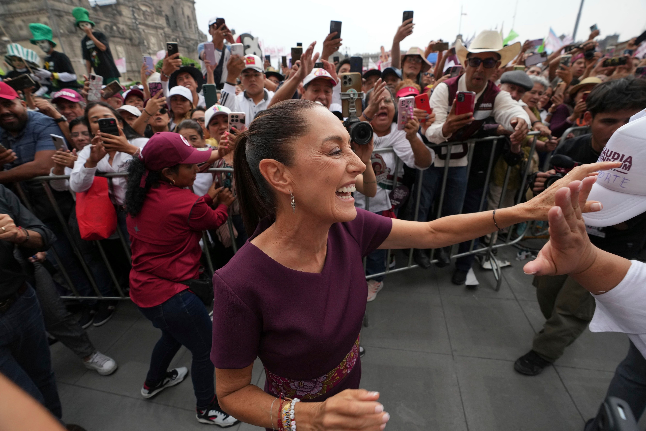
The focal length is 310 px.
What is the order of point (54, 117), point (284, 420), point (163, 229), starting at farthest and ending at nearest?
point (54, 117), point (163, 229), point (284, 420)

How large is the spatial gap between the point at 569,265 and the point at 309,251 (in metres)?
1.03

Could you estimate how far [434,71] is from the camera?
6.59 m

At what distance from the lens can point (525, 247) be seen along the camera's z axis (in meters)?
4.59

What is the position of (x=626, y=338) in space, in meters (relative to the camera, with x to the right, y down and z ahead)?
(2.99, 1.21, 3.02)

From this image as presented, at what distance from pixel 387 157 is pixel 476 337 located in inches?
80.6

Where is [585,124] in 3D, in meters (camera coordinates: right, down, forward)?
(2.80, -0.97, 3.26)

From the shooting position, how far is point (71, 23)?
30.8 meters

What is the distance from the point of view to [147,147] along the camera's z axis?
2.07 metres

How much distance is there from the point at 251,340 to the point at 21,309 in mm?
1941

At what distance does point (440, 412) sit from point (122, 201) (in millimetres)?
3448

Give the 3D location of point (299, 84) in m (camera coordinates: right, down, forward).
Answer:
(-0.26, -1.49, 3.50)

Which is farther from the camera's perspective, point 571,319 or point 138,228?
point 571,319

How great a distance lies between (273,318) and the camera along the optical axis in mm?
1164

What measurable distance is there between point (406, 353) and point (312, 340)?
213 cm

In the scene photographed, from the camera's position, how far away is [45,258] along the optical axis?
2.88 meters

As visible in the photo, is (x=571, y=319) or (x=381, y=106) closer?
(x=571, y=319)

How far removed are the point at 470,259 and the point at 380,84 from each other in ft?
7.88

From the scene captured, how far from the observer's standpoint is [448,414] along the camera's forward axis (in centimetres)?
241

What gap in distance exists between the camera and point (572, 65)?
7281mm

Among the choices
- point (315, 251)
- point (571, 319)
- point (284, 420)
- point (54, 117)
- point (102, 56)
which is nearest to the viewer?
point (284, 420)

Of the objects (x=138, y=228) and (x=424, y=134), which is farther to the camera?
(x=424, y=134)

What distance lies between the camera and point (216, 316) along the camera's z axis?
1.17 m
